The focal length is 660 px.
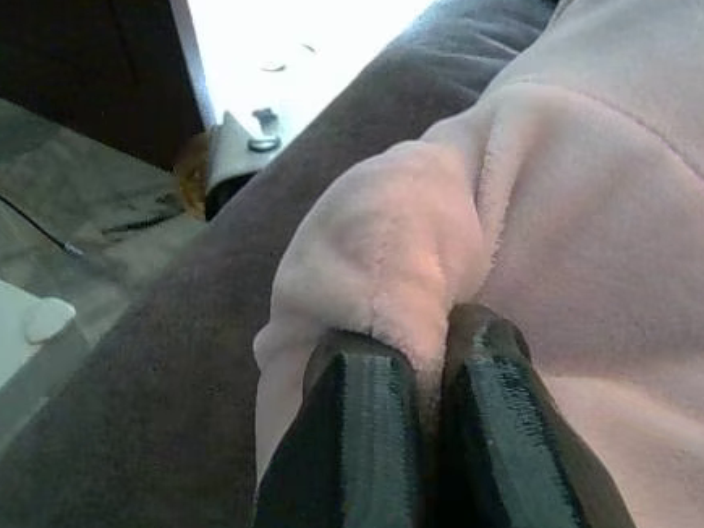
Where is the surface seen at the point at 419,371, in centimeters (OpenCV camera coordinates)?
(0.8, 1.3, 7.8)

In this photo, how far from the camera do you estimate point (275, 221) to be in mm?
340

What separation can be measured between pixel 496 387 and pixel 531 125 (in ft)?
0.185

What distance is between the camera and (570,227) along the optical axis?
106 mm

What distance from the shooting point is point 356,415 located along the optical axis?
65mm

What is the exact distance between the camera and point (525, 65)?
0.443ft

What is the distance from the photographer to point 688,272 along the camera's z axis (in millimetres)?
100

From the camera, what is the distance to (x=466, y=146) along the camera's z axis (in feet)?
0.363

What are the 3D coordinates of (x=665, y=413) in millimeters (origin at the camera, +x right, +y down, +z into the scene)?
(47, 23, 97)

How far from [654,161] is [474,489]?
0.067 m

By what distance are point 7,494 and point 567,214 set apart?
247 millimetres

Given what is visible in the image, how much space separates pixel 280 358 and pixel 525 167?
0.168ft

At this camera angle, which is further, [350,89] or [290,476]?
[350,89]

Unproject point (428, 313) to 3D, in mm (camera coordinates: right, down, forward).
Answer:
(10, 7, 86)

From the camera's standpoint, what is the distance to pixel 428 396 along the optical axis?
0.078 metres

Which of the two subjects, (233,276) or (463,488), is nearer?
(463,488)

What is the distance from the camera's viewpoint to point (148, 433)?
260mm

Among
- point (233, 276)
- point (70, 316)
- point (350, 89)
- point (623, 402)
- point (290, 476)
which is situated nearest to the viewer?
point (290, 476)

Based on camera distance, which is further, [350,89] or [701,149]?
[350,89]

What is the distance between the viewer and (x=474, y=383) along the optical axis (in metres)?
0.071

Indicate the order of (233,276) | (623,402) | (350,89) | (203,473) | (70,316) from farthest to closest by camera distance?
(70,316), (350,89), (233,276), (203,473), (623,402)

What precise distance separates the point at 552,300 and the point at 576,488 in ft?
0.167

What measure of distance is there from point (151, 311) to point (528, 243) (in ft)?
0.772
